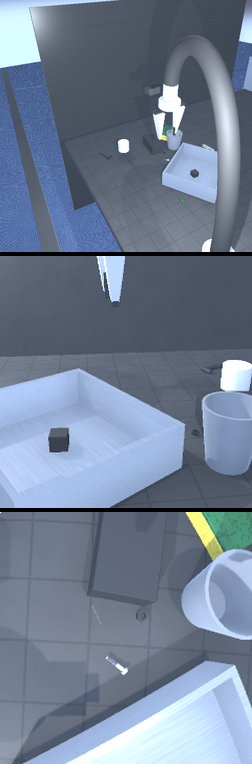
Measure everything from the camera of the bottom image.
The spot at pixel (159, 759) appears at a camera distance of 332 millimeters.
Between the box near (129, 543) and the cup near (234, 596), the object deeper in the scene is the cup.
From the viewpoint of this photo, the bin near (167, 759) is 334 millimeters away.
Seen from the camera, the bolt near (118, 665) lies at a depth of 321 millimeters.
In camera coordinates, the spot at pixel (63, 532) has a depth of 316 millimeters.
From the lens, the spot at pixel (237, 691) is about 290 millimeters away.
The bin near (167, 759) and the cup near (234, 596) sit about 173 millimeters from each other.
The estimated depth of the spot at pixel (216, 541) from the camera is 322 millimeters.
